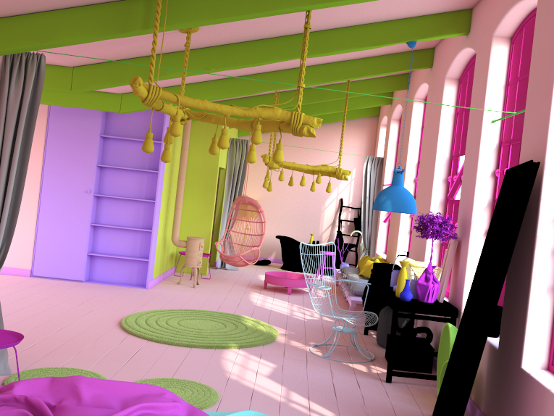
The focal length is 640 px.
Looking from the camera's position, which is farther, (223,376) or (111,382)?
(223,376)

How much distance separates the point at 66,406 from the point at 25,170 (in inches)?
102

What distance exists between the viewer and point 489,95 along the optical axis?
20.9 feet

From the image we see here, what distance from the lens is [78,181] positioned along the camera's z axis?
1029cm

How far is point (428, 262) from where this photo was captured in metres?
8.47

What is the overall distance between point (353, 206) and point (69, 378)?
11980 mm

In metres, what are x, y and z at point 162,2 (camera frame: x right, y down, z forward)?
(-0.95, -1.70, 5.35)

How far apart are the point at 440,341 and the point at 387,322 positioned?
1.69 meters

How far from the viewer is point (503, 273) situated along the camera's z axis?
14.3 feet

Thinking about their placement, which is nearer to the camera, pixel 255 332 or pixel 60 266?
pixel 255 332

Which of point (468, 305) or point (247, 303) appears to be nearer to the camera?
point (468, 305)

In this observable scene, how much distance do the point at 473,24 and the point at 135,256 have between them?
6339 mm

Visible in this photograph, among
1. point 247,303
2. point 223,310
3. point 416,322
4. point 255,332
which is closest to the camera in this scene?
point 255,332

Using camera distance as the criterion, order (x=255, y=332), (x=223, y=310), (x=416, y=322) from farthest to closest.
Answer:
(x=223, y=310), (x=416, y=322), (x=255, y=332)

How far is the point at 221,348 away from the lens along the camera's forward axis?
7.10 metres

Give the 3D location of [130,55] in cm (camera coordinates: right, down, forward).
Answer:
(-163, -171, 727)

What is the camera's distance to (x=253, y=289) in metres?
11.4

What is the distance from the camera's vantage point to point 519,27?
6.12m

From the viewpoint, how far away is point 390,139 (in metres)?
13.3

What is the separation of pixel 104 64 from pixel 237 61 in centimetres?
151

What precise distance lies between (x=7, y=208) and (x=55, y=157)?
4796 mm

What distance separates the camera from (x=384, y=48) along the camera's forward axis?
8.82m

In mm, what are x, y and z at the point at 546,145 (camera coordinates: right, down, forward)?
(1978, -460, 4612)
